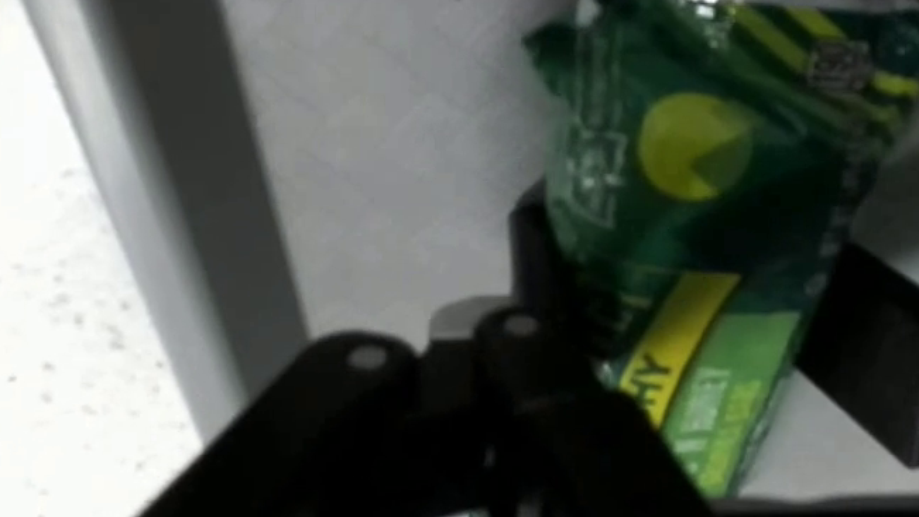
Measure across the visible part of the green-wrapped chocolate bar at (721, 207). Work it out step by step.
Actual size ≈ 4.2 cm
Endpoints: (556, 131), (833, 259)
Apparent size = √((833 − 556)² + (259 − 131)²) = 305 px
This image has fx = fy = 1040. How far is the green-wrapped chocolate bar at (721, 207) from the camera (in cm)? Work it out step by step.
Depth = focal length × actual size / apparent size = 1040 × 4.2 / 305 = 14.3 cm
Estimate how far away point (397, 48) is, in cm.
15.5
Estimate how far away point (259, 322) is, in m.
0.184
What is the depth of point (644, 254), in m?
0.140
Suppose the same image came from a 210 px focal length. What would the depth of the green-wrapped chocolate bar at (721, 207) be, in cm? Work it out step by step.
Depth = focal length × actual size / apparent size = 210 × 4.2 / 305 = 2.9 cm
